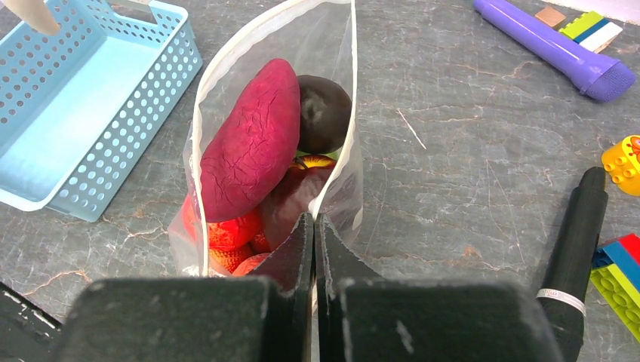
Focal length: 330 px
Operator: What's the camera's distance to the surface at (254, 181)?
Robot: Looks like 18.3 cm.
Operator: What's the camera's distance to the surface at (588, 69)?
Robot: Looks like 40.2 cm.
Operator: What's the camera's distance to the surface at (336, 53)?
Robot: Looks like 23.5 cm.
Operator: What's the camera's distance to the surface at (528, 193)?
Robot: Looks like 37.9 cm.
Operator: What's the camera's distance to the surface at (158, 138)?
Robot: Looks like 43.5 cm.
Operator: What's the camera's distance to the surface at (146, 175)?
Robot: Looks like 41.3 cm.
